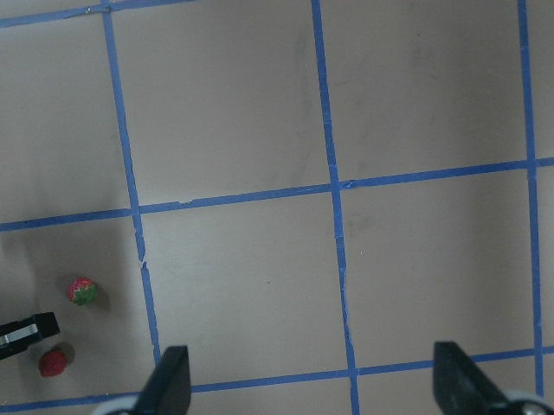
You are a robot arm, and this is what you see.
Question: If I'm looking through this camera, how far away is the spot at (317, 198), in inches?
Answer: around 19.0 inches

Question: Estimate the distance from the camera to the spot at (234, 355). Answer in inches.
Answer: around 19.9 inches

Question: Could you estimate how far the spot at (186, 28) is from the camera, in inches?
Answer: around 18.2 inches

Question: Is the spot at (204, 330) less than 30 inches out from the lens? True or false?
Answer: true

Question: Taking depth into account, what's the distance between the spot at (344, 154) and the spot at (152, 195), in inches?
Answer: around 9.3 inches

